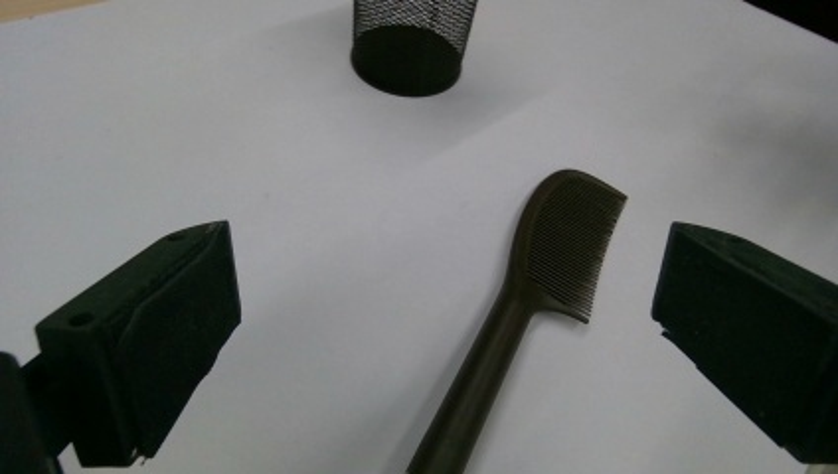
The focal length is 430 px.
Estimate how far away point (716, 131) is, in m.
0.33
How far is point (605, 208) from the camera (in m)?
0.26
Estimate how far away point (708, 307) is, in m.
0.08
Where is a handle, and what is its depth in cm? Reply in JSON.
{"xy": [469, 392], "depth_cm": 17.3}
